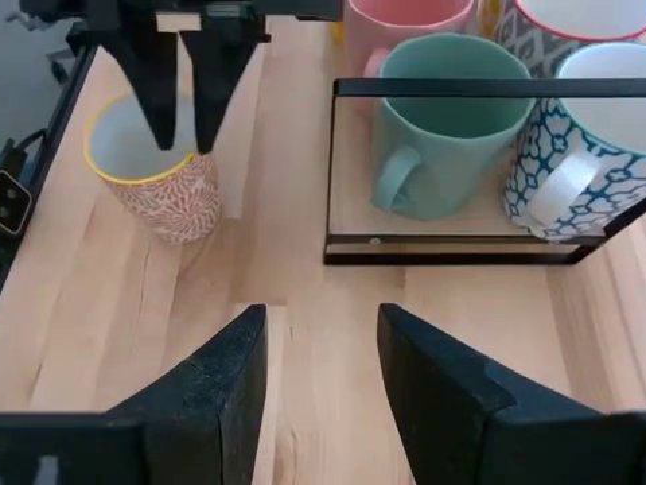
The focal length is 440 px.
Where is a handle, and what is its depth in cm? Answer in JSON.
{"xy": [404, 160], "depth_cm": 24.5}
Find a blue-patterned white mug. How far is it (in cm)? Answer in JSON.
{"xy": [604, 148], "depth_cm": 21.8}
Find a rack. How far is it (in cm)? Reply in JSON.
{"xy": [374, 237], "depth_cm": 32.1}
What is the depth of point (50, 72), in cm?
166.5
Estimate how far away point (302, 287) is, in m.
0.350
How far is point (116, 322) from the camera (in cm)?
34.5
